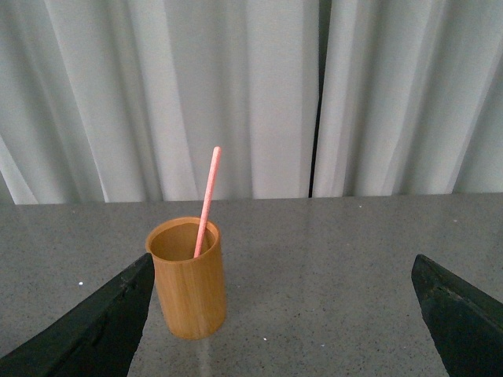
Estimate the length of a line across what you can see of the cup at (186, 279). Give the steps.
Actual size ≈ 14.4 cm
Edges: (181, 218), (191, 338)
Size in the image = sqrt((191 - 181)^2 + (338 - 218)^2) = 120 px
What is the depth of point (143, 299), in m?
0.090
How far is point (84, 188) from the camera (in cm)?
70.6
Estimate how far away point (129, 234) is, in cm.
56.1
